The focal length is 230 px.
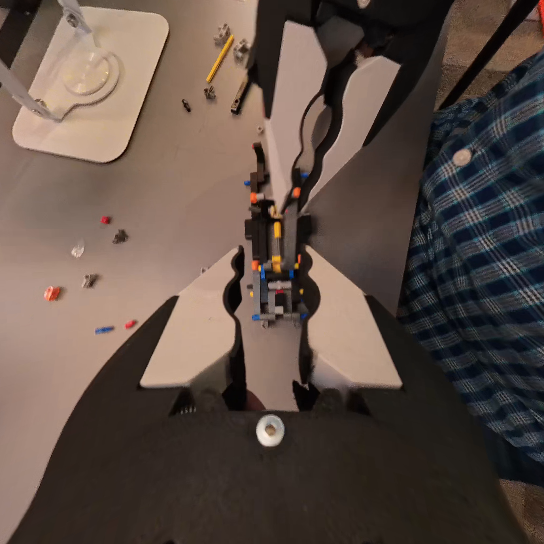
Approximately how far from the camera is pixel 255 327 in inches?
9.45

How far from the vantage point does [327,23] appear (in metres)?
0.118

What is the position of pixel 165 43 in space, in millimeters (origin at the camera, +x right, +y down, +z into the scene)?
(-144, -310, 309)

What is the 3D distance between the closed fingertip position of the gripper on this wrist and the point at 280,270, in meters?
0.074

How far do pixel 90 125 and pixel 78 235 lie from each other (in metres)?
0.146

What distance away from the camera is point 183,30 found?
1.016 ft

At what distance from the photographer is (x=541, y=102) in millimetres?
116

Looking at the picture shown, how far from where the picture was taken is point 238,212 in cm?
26.2

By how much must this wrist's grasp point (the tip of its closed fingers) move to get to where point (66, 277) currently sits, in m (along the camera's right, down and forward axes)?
(-0.241, 0.022, 0.116)

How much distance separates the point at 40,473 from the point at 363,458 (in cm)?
36.0

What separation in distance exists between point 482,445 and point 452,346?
21.0cm

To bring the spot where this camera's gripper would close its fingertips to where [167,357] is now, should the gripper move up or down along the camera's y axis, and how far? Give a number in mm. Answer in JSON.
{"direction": "down", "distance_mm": 41}

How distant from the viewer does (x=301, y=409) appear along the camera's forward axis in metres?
0.223

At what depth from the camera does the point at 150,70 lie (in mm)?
300

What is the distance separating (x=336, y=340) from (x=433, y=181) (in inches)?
7.07

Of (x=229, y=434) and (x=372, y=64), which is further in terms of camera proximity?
(x=372, y=64)

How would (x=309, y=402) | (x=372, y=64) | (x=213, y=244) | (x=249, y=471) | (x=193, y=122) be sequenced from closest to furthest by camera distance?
(x=249, y=471)
(x=372, y=64)
(x=309, y=402)
(x=213, y=244)
(x=193, y=122)

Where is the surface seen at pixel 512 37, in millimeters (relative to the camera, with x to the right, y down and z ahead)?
(1088, -1062, 1034)

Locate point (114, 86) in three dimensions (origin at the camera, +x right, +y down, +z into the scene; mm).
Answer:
(-206, -241, 297)

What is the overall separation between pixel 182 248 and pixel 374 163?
0.781ft

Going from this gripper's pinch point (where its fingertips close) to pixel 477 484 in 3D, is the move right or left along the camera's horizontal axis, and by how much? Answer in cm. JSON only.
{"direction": "right", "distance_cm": 4.0}

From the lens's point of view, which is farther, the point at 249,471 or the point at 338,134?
the point at 338,134

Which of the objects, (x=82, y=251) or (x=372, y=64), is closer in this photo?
(x=372, y=64)

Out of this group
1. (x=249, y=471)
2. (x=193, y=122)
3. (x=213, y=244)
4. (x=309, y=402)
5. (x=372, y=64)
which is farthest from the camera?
(x=193, y=122)

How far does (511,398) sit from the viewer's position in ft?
0.655

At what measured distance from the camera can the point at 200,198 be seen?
26.9 cm

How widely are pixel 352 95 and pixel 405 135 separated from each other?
0.178m
